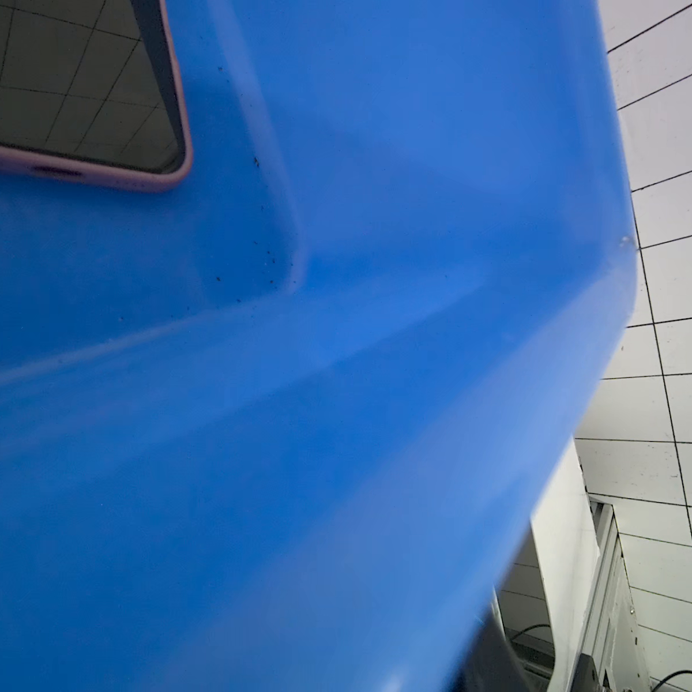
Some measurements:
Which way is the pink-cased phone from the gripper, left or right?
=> left
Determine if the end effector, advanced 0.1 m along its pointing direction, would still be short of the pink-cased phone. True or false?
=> False.
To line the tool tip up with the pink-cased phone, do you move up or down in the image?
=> up
